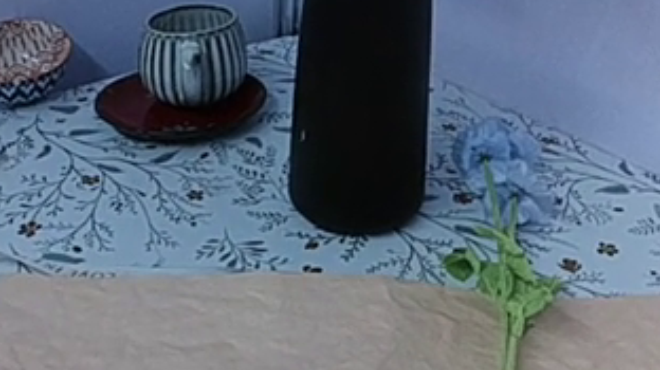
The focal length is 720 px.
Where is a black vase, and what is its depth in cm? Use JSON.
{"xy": [362, 58], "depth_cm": 43.1}
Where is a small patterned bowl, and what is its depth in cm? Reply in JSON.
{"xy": [11, 60], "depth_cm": 65.5}
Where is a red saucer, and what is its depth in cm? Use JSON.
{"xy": [127, 106], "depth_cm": 60.8}
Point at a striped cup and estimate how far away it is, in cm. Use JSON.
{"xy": [193, 58], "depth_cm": 56.6}
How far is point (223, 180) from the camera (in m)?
0.543
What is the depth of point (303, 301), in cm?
40.3
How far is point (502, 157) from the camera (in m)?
0.522
